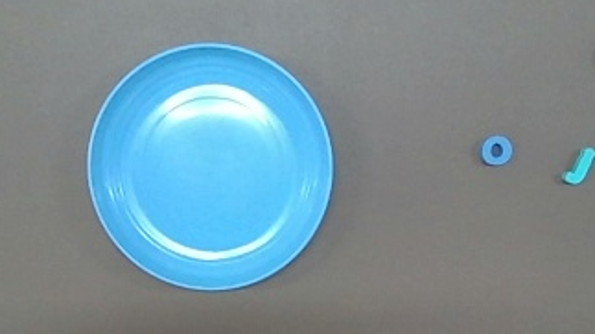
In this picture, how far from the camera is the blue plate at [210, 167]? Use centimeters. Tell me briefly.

Measured from the camera, the blue plate at [210, 167] is 59.1 centimeters away.

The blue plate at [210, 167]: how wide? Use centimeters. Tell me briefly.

Measured across, the blue plate at [210, 167] comes to 19.8 centimeters.

